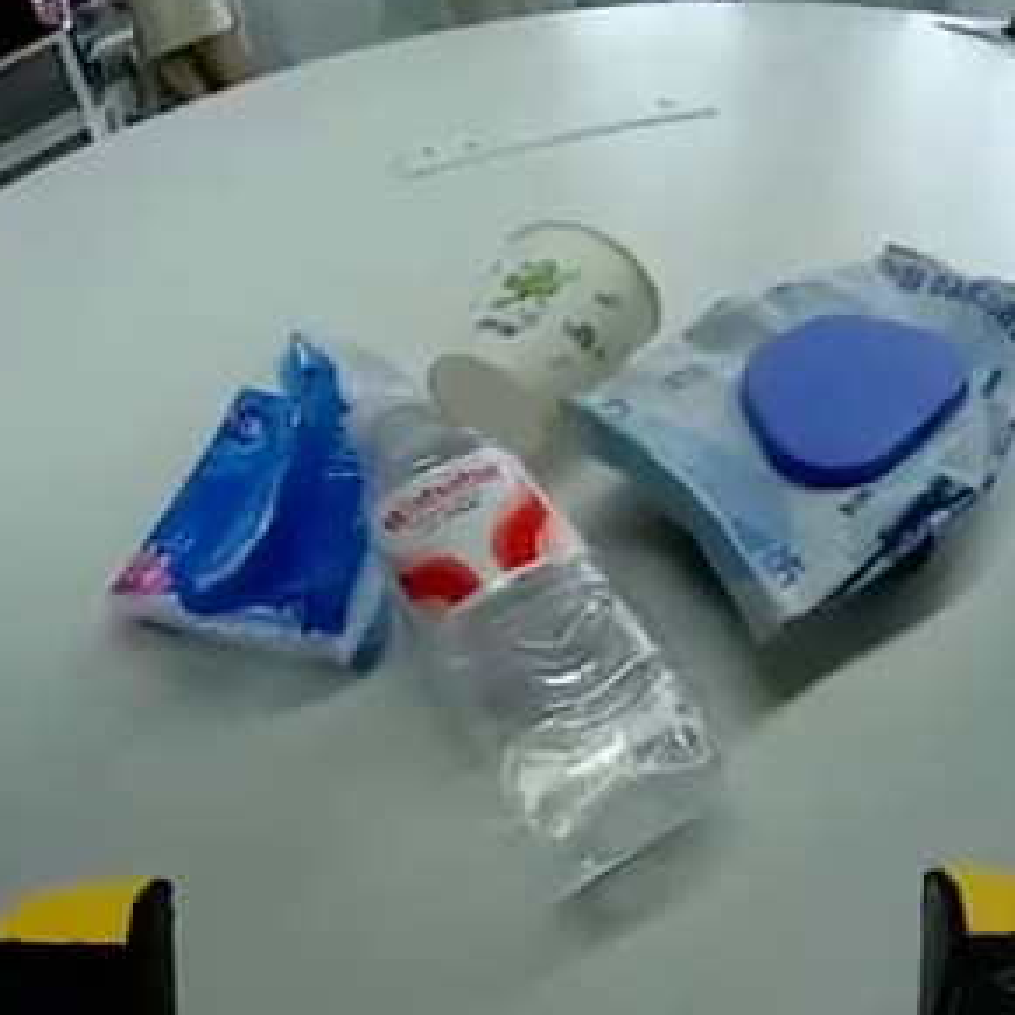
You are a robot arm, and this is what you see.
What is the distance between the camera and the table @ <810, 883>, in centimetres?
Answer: 18.3 cm
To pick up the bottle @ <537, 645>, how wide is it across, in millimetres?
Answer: 52 mm
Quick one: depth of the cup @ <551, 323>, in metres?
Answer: 0.259 m
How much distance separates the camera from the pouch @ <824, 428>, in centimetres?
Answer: 24.0 cm
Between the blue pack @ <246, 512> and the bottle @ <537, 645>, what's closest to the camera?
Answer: The bottle
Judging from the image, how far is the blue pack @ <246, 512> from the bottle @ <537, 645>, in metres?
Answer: 0.126 m
